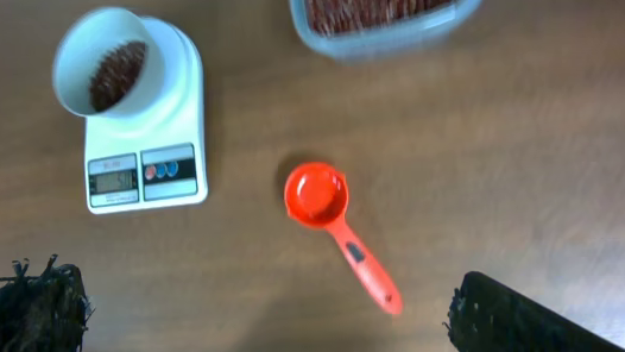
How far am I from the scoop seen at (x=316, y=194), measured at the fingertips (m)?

0.277 m

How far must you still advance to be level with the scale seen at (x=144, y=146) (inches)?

12.6 in

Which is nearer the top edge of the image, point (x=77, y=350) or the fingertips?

the fingertips

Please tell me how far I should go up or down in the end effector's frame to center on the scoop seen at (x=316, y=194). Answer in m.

down by 0.123 m

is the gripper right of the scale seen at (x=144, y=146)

yes

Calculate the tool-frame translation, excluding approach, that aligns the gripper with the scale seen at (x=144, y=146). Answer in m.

left by 0.149 m, down by 0.109 m

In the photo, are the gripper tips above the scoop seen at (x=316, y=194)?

no

